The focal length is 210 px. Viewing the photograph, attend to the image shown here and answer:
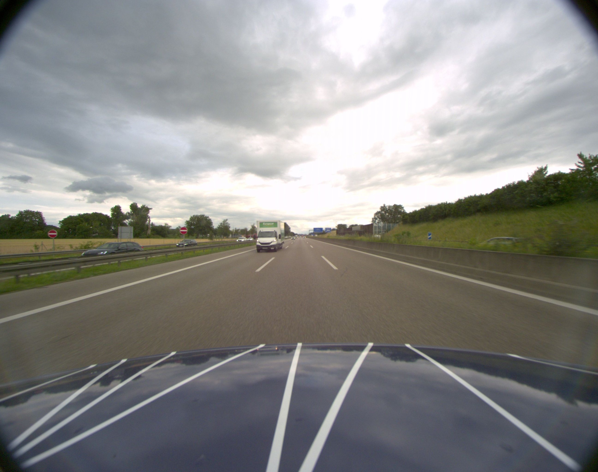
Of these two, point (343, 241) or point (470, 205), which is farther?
point (470, 205)

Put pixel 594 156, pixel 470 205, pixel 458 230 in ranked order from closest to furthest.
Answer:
pixel 594 156 < pixel 458 230 < pixel 470 205

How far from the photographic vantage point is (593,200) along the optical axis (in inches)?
1169

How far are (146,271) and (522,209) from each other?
57.9 metres

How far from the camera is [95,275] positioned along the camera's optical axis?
373 inches

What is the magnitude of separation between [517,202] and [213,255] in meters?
54.5

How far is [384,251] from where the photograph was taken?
14702mm

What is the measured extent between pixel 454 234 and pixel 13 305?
5788cm

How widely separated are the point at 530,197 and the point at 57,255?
68.9m

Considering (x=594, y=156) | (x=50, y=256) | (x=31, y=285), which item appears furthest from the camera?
(x=594, y=156)

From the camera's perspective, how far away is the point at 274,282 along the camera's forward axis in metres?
7.55

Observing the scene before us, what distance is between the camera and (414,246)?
11.6m

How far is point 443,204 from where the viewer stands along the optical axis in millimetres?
62178

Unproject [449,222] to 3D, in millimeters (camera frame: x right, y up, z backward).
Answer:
(38957, 4228, -54871)

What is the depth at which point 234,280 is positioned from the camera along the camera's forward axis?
826cm

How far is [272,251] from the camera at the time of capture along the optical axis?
891 inches

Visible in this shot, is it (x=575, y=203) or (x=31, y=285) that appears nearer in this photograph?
(x=31, y=285)

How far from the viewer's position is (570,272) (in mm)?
4577

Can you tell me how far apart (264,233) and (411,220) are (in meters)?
73.3

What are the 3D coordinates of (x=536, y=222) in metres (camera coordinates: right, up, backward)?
(36.35, 2.37, -32.22)

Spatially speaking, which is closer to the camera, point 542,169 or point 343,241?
point 343,241

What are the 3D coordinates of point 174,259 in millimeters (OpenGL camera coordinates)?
(-9121, -1550, -15213)

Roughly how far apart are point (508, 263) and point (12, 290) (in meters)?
15.1
